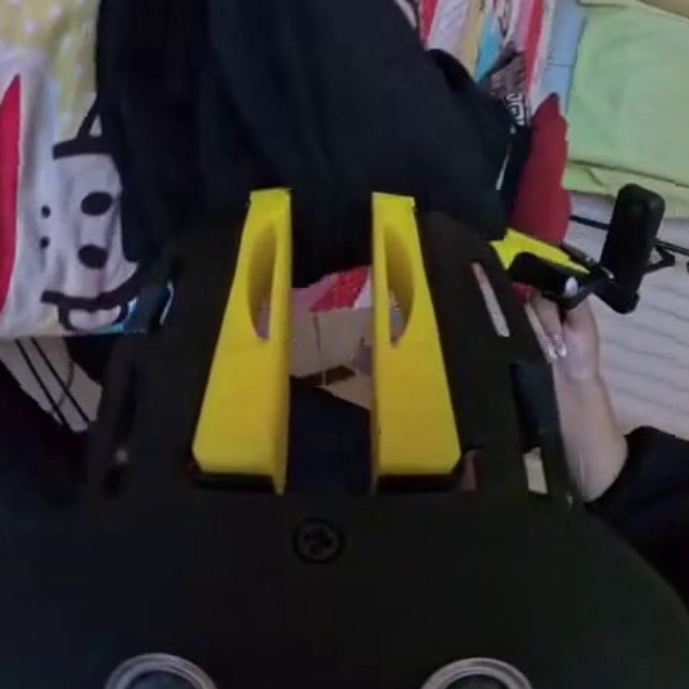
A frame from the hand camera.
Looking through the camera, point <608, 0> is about 1.27m away.
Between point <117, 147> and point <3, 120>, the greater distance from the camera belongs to point <117, 147>.
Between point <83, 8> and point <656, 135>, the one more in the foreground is point <83, 8>.
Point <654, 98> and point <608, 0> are 0.51m apart.
